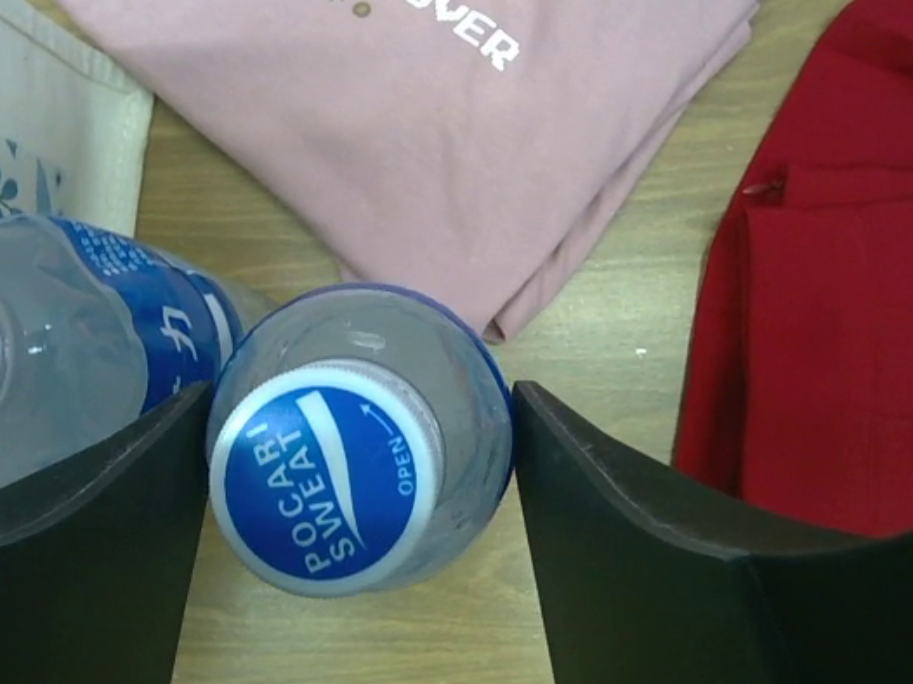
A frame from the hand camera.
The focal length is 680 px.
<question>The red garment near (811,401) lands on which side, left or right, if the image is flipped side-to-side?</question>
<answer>Left.</answer>
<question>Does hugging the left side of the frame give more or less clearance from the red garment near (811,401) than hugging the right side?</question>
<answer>More.</answer>
